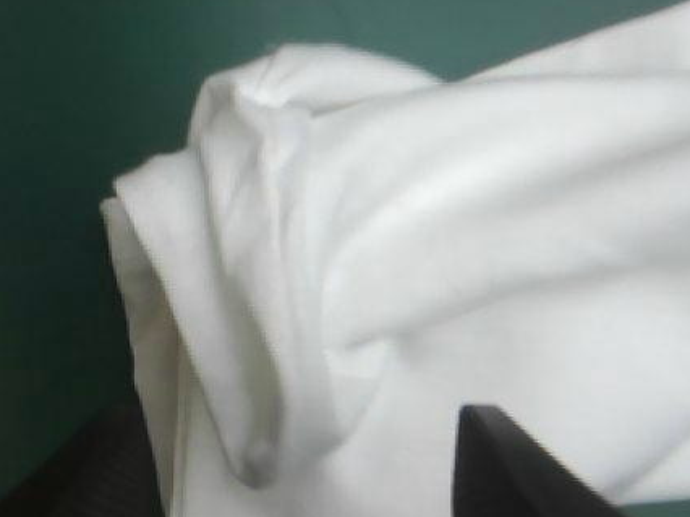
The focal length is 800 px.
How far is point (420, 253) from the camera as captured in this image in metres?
0.204

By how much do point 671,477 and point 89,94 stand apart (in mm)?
185

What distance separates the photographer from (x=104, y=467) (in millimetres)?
95

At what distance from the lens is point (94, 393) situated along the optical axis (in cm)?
20.7

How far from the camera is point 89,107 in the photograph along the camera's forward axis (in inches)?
8.11

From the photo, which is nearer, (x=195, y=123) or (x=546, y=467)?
(x=546, y=467)

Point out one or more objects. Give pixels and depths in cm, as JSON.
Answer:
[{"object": "T-shirt", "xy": [468, 261], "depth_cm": 20.6}]

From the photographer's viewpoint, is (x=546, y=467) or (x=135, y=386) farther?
(x=135, y=386)

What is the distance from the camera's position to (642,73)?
0.228 meters

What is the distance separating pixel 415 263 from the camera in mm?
203

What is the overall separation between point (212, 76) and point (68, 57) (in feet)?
0.125

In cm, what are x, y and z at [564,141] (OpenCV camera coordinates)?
(5.8, -3.1, 21.8)

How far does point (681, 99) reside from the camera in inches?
8.98

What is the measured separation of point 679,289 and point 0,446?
0.182 m

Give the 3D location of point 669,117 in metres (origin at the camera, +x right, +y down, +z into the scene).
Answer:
(0.089, -0.039, 0.227)

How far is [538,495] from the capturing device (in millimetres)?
91

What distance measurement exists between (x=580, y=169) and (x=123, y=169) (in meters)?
0.122
